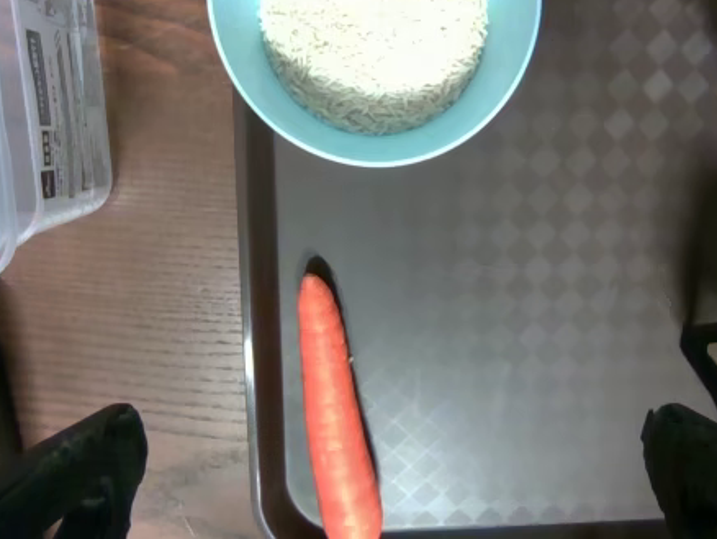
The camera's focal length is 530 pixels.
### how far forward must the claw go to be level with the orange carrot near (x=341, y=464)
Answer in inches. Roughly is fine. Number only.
4

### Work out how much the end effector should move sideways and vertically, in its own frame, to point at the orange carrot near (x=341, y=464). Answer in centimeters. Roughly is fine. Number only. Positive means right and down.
[-3, 13]

